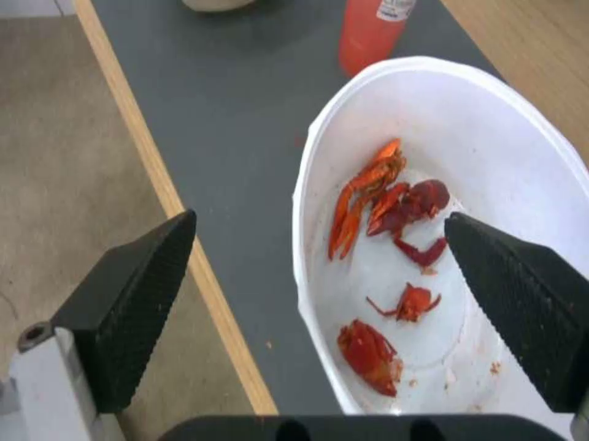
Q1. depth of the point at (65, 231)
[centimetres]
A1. Approximately 100.5 cm.

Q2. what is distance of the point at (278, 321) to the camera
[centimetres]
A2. I'd say 25.2 cm.

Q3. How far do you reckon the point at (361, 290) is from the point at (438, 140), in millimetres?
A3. roughly 128 mm

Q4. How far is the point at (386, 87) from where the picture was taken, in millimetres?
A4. Roughly 242 mm from the viewpoint.

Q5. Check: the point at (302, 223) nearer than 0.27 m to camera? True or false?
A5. True.

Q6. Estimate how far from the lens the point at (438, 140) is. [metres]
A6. Its depth is about 0.279 m.

